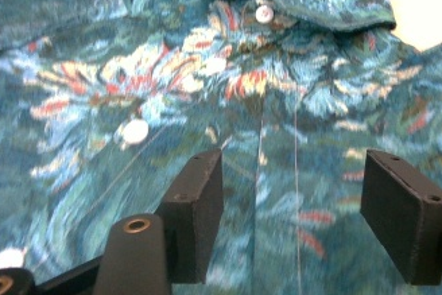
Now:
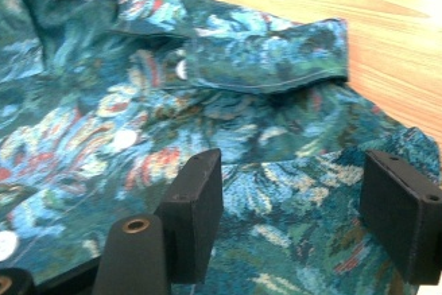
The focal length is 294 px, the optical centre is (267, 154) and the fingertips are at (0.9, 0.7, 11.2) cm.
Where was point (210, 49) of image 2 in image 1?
out of view
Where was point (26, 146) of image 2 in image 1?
[124, 71]
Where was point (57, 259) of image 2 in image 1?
[185, 140]
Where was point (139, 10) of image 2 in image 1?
out of view
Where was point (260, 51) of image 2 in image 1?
[326, 2]
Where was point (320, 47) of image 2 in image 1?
[372, 2]
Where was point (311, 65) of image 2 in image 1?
[368, 14]
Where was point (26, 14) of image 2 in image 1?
out of view
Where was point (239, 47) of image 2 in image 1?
out of view
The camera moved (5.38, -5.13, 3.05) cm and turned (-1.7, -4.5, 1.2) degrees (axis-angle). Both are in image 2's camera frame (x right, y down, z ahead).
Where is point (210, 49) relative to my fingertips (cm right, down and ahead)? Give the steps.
Same point in image 1: out of view, so can't triangulate
Estimated depth: about 14.8 cm
Right of the camera = (x - centre x) * depth / focal length = (210 - 267) * 14.8 / 294 = -2.9 cm
Down from the camera = (y - centre y) * depth / focal length = (49 - 154) * 14.8 / 294 = -5.3 cm
From the fingertips = (right, down, depth) - fingertips = (-2.9, -5.3, 14.8) - (0.9, 0.7, 11.2) = (-3.8, -6.0, 3.6) cm
Between the fingers? no
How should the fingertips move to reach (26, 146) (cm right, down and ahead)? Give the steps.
Same point in image 1: (124, 71)
Lens distortion: small
Without the rotation = (124, 71) rotated by (1.7, 4.5, -1.2) degrees = (149, 67)
Disparity in x = 149 - 26 = 123 px
Pixels from centre = 149 - 267 = -118 px
Depth = (focal length * move right - pixels from centre * move ahead) / disparity = (294 * 5.38 - (-118) * 3.05) / 123 = (1581.72 - (-359.9)) / 123 = 1941.62 / 123 = 15.8 cm
Right of the camera: about -13.1 cm
Down from the camera: about -0.5 cm
From the fingertips = (right, down, depth) - fingertips = (-13.1, -0.5, 15.8) - (0.9, 0.7, 11.2) = (-14.0, -1.2, 4.6) cm
Between the fingers? no
